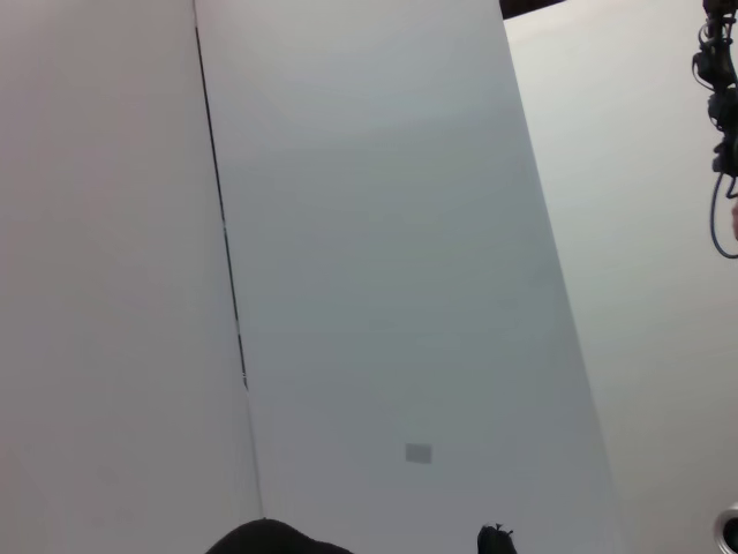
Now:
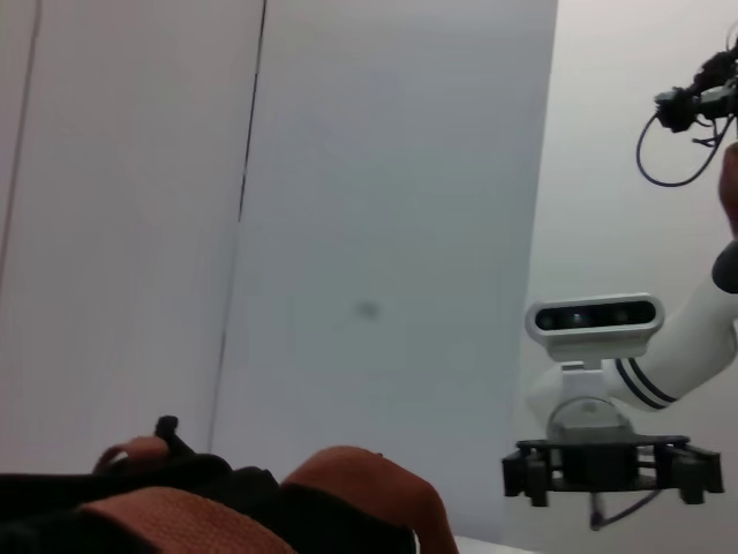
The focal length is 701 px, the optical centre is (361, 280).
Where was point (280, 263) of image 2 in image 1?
[305, 426]
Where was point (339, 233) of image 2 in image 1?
[360, 373]
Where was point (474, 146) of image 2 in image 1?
[478, 238]
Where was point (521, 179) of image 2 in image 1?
[540, 259]
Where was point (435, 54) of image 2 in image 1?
[407, 159]
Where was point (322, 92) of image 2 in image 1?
[300, 230]
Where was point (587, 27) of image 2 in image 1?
[532, 101]
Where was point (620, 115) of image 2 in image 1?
[594, 173]
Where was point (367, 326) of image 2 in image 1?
[422, 470]
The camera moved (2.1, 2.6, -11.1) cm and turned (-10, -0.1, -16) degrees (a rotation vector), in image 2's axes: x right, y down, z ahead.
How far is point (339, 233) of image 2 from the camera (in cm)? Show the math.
In image 1: (360, 373)
Lens distortion: small
Without the rotation = (360, 373) rotated by (10, 0.1, 16) degrees = (353, 248)
Shift in y = 248 - 233 = 15 px
Pixels from centre = 248 - 280 = -32 px
Depth = (focal length · move down - pixels from centre · move ahead) / shift = (701 · 2.6 - (-32) · (-11.1)) / 15 = (1822.6 - 355.2) / 15 = 1467.4 / 15 = 97.8 cm
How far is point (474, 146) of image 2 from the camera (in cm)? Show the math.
In image 1: (478, 238)
Lens distortion: small
Without the rotation = (478, 238) rotated by (10, 0.1, 16) degrees = (506, 150)
Shift in x = 506 - 474 = 32 px
Pixels from centre = 506 - 361 = 145 px
Depth = (focal length · move right - pixels from centre · move ahead) / shift = (701 · 2.1 - 145 · (-11.1)) / 32 = (1472.1 - (-1609.5)) / 32 = 3081.6 / 32 = 96.3 cm
